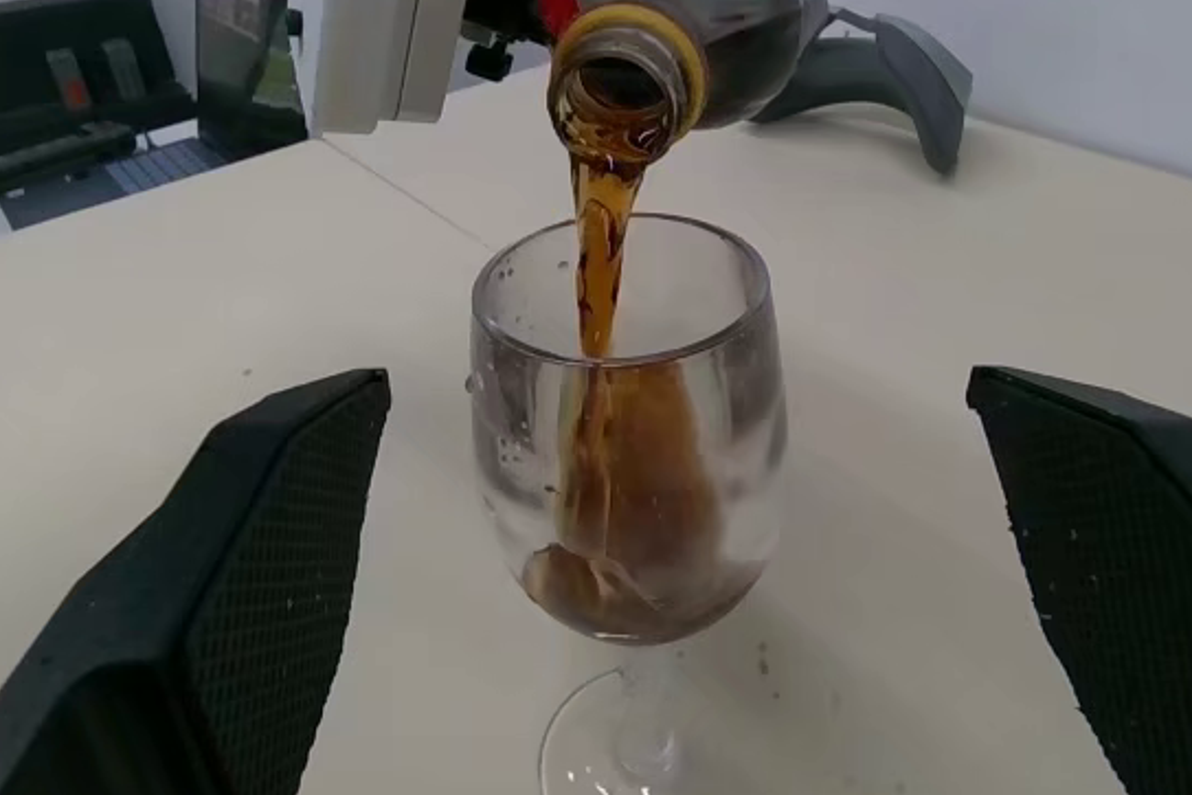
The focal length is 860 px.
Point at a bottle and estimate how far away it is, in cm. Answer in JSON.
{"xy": [679, 27], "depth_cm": 16.6}
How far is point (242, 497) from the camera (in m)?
0.066
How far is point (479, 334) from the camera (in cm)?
16.1
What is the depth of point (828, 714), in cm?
26.7
